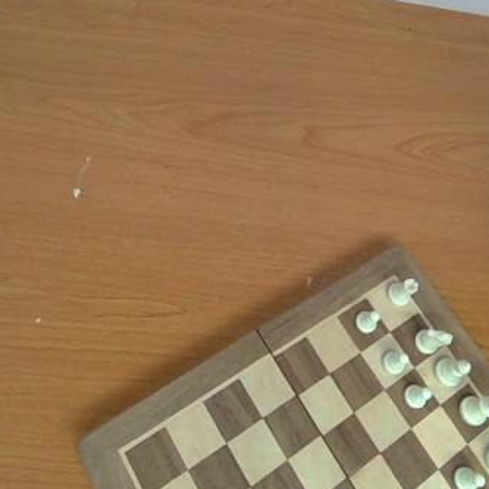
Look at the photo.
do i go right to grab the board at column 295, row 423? Yes.
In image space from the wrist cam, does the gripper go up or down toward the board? Needs to go down.
